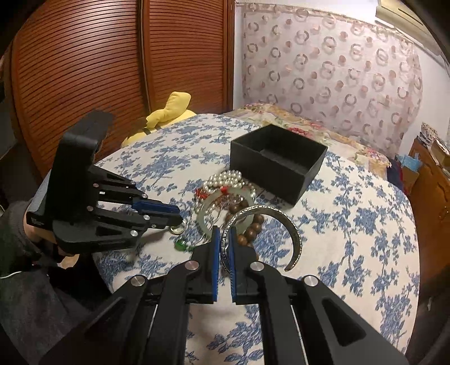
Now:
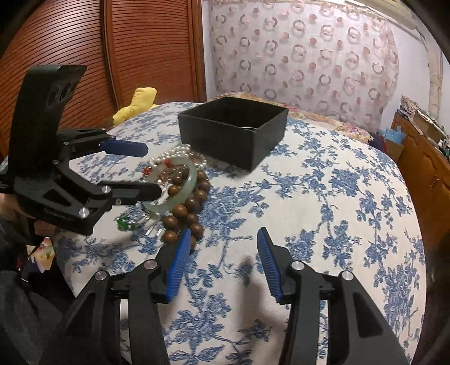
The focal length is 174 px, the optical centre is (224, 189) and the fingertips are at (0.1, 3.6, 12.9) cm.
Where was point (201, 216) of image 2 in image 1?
[254, 244]
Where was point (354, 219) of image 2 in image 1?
[368, 255]
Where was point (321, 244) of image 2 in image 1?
[342, 274]
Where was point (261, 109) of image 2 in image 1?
[306, 146]
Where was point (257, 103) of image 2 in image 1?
[301, 139]
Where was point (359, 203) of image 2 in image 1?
[374, 241]
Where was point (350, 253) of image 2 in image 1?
[362, 282]
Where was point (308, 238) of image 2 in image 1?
[334, 269]
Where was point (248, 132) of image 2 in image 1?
[299, 175]
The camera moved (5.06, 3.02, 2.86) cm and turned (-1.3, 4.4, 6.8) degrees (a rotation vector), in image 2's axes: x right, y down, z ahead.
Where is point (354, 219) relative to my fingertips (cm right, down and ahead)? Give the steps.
Match in image 1: (368, 255)
Lens distortion: too large to triangulate
Depth by eye ≈ 15.5 cm
Right of the camera ≈ 14.9 cm
Down from the camera ≈ 3.5 cm
Offset = (right, down, depth) - fingertips = (14.9, 3.5, 15.5) - (0.1, 3.6, 12.9) = (14.8, -0.1, 2.6) cm
Between the fingers? no
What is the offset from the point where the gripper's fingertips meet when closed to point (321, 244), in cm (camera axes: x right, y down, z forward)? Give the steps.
Match in image 1: (342, 274)
Lens distortion: too large to triangulate
Depth by eye ≈ 14.0 cm
Right of the camera ≈ 9.2 cm
Down from the camera ≈ 5.3 cm
Offset = (right, down, depth) - fingertips = (9.2, 5.3, 14.0) - (0.1, 3.6, 12.9) = (9.1, 1.7, 1.1) cm
Between the fingers? no
